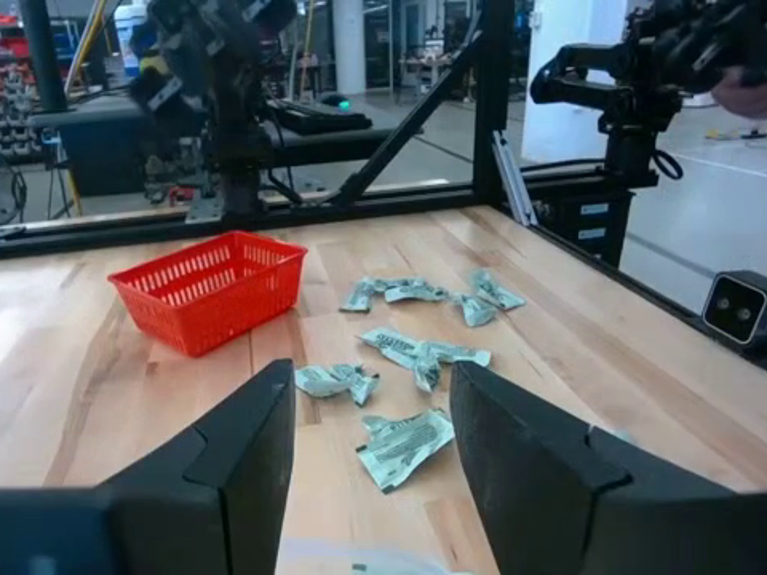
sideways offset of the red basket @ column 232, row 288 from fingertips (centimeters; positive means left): 9.9
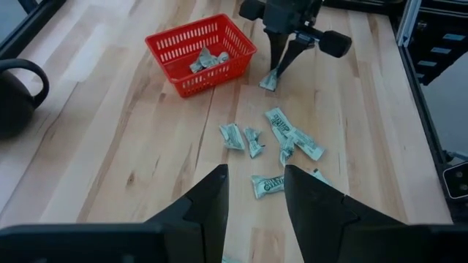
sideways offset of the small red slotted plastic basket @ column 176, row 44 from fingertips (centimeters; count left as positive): 11.7
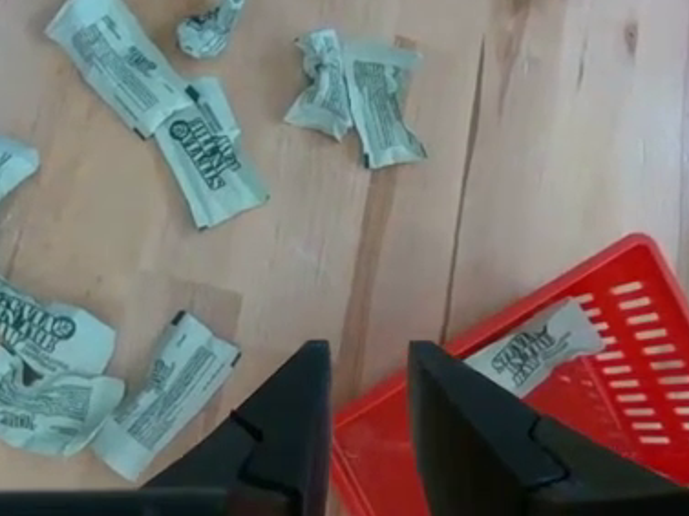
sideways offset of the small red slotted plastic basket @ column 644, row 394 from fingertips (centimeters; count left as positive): -12.6
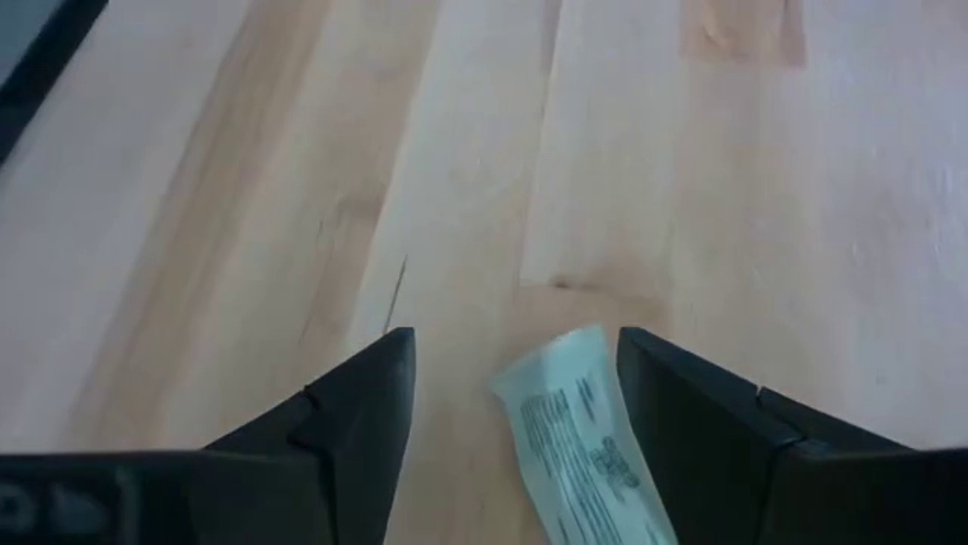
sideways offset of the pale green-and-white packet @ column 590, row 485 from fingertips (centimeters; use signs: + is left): -1.5
